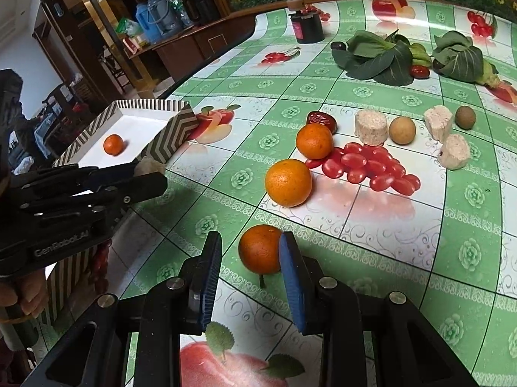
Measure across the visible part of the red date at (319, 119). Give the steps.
Real size ≈ 2.9 cm
Edge pixels: (307, 115), (338, 127)
Apparent size = √((338 − 307)² + (127 − 115)²) = 33 px
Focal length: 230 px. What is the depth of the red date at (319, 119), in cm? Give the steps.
Distance from the camera = focal length × real size / apparent size = 230 × 2.9 / 33 = 20.2 cm
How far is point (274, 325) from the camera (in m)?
0.118
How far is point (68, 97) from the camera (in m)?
2.400
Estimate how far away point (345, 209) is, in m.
0.152
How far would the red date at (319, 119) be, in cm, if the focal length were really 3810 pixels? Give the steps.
Distance from the camera = focal length × real size / apparent size = 3810 × 2.9 / 33 = 334.8 cm
